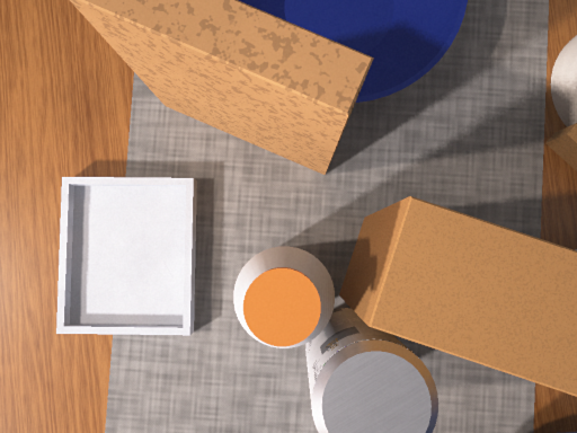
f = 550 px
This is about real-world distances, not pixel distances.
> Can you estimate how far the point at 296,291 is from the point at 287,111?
7.8 centimetres
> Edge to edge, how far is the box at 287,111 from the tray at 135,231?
3.7 centimetres
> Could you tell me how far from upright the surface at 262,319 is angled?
90 degrees
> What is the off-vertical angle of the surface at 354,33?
90 degrees
